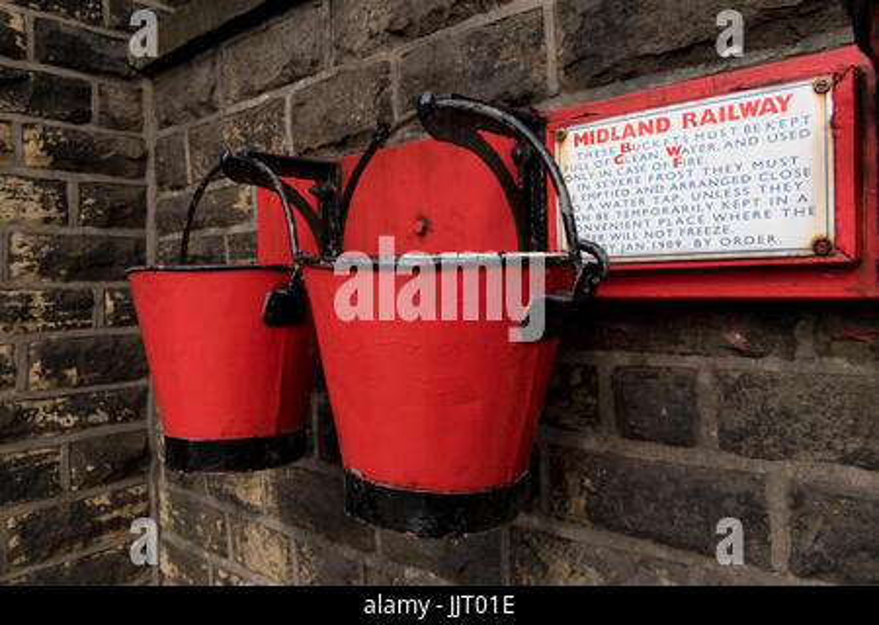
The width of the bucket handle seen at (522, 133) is 28.1 centimeters.
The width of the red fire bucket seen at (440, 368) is 24.5 centimeters.
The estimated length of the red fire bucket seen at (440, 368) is 46.0 centimeters.
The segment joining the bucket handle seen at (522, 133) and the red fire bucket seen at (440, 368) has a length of 27.8 centimeters.
